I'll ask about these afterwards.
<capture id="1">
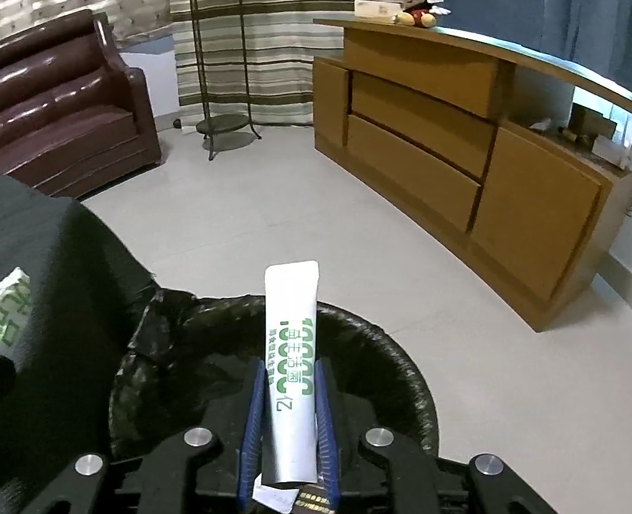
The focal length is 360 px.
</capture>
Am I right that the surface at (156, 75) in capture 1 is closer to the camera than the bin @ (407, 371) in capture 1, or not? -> no
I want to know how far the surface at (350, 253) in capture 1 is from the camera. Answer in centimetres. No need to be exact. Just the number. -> 111
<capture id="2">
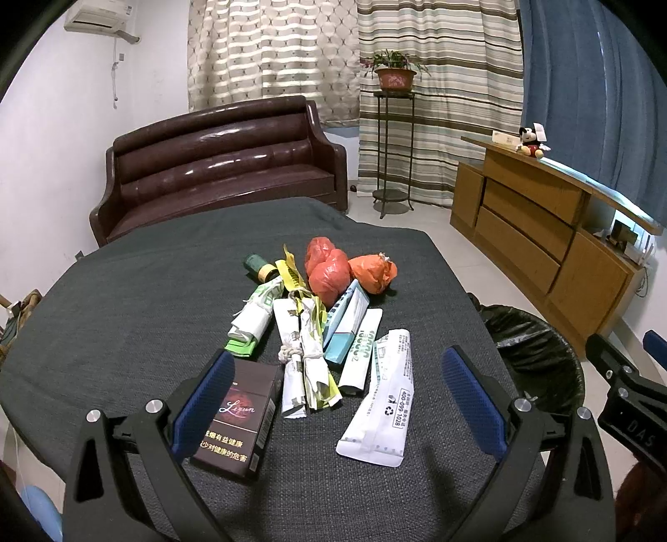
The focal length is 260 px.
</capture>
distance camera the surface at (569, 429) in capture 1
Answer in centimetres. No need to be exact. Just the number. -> 62
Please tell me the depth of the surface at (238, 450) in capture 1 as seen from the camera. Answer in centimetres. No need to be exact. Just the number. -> 7
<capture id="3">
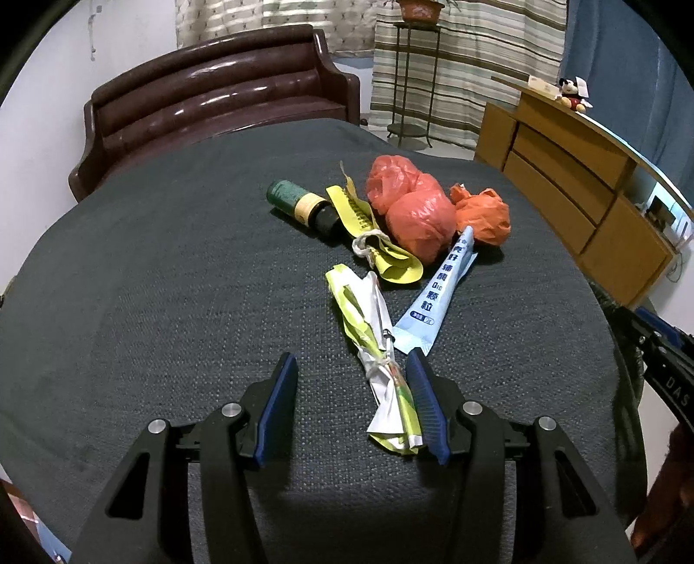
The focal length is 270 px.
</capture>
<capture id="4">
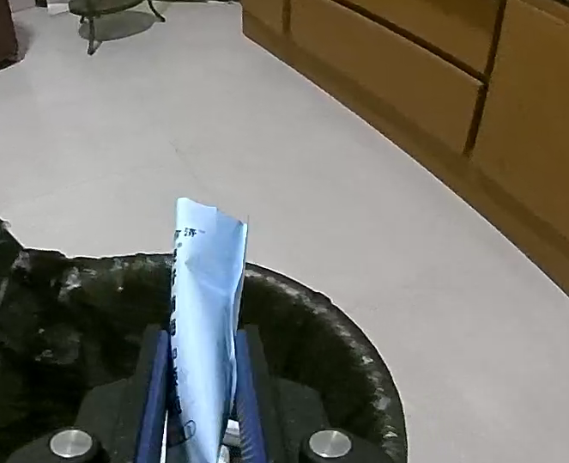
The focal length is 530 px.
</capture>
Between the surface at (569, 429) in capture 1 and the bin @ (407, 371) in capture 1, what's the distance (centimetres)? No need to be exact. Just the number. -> 73
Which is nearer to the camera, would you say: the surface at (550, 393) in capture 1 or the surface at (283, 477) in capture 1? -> surface at (283, 477) in capture 1
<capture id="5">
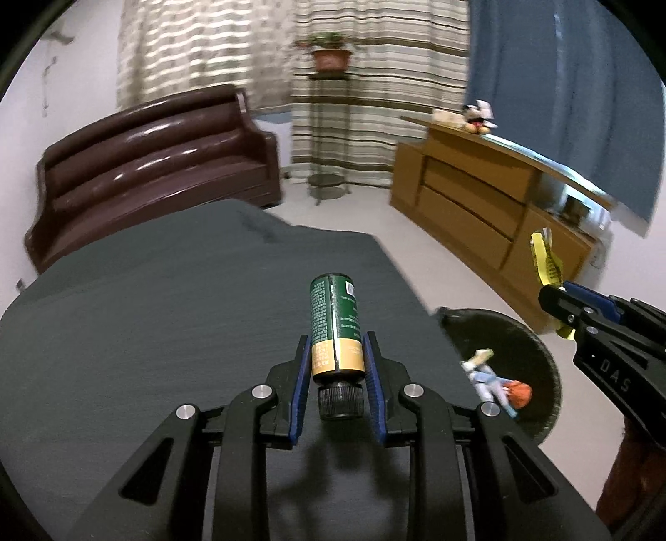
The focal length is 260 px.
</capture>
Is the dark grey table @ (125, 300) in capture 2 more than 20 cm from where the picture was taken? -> yes
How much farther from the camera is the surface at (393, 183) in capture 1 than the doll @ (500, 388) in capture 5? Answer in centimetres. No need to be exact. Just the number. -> 93
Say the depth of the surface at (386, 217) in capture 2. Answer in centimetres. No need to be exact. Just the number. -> 181
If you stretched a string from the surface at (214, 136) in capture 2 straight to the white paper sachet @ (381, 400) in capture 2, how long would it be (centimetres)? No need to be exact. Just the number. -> 212
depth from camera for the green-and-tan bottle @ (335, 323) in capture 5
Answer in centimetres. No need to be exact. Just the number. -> 11
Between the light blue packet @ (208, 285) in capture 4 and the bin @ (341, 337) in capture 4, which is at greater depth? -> bin
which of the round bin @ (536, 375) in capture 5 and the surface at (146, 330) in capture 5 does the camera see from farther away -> round bin @ (536, 375) in capture 5
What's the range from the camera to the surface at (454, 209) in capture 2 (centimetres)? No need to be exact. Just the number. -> 161
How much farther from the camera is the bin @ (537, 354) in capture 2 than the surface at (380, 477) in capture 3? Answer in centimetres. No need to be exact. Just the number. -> 24
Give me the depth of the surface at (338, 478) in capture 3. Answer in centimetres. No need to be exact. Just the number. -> 9
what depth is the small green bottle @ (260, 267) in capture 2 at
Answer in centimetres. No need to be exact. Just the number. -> 27
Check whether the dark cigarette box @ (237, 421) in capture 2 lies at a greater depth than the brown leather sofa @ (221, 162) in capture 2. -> no
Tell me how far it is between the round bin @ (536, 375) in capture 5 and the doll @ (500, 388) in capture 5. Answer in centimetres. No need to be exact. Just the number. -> 7
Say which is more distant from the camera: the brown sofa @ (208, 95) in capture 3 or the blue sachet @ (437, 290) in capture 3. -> brown sofa
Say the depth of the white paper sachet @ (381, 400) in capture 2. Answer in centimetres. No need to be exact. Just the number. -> 15
